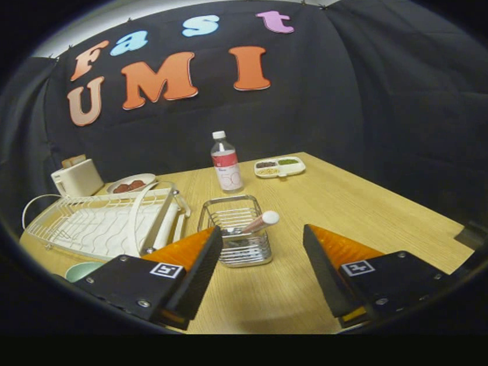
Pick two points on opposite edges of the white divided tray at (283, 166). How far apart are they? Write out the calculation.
Real span: about 13.9 cm
Endpoints: (254, 170), (304, 164)
Span in pixels = sqrt((304 - 254)^2 + (170 - 164)^2) = 50 px
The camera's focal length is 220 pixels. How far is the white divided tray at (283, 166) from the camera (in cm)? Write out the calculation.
Distance = focal length * real span / span in pixels = 220 * 13.9 / 50 = 61.2 cm
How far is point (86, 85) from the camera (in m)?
0.627
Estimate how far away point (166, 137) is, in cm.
76.2
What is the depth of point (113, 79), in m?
0.642
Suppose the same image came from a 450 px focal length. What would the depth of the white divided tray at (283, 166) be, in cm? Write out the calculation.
Distance = focal length * real span / span in pixels = 450 * 13.9 / 50 = 125.1 cm
